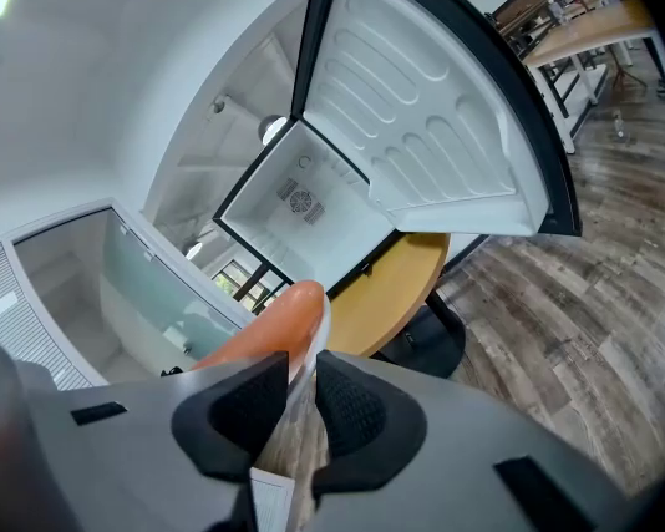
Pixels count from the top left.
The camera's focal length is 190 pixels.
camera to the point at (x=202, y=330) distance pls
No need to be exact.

5 feet

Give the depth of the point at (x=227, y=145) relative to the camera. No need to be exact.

10 feet

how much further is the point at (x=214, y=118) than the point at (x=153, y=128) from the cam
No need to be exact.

5 feet

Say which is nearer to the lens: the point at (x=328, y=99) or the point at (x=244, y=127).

The point at (x=328, y=99)

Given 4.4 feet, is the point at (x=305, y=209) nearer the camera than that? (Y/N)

Y

